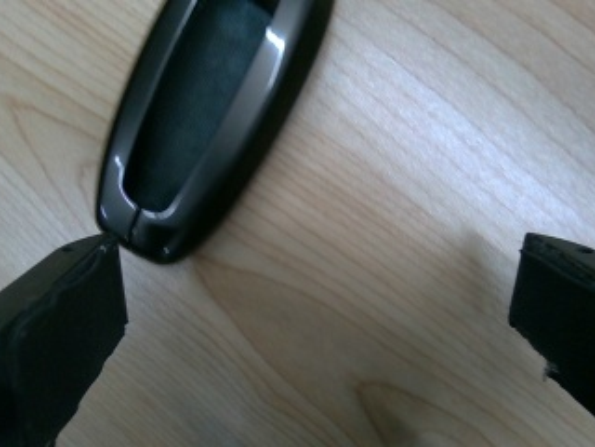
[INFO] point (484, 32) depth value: 4 inches
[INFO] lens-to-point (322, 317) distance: 4 inches
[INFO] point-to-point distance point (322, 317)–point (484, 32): 3 inches
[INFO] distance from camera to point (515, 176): 4 inches
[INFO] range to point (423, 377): 4 inches
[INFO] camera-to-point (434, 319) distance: 4 inches
